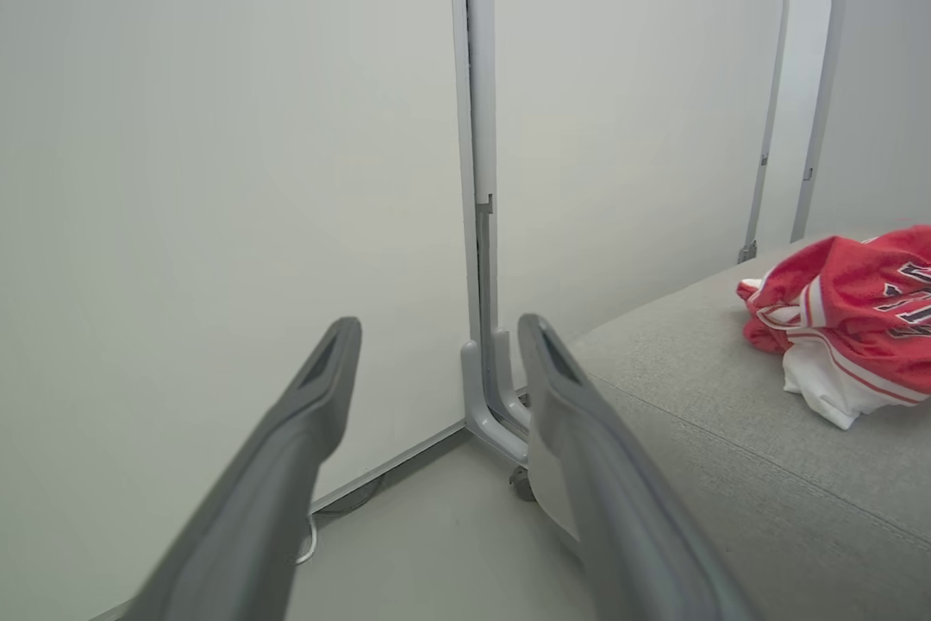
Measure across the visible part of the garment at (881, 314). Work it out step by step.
Physical size ≈ 13.5 cm
Endpoints: (855, 241), (914, 404)
Size in pixels = √((914 − 855)² + (404 − 241)²) = 173 px
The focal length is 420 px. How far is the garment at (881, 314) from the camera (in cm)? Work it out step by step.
Depth = focal length × physical size ÷ size in pixels = 420 × 13.5 ÷ 173 = 32.8 cm
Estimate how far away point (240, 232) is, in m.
0.512
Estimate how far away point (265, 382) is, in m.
0.578
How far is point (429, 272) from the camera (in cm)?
69.8
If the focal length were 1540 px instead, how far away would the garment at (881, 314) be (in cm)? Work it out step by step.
Depth = focal length × physical size ÷ size in pixels = 1540 × 13.5 ÷ 173 = 120.2 cm
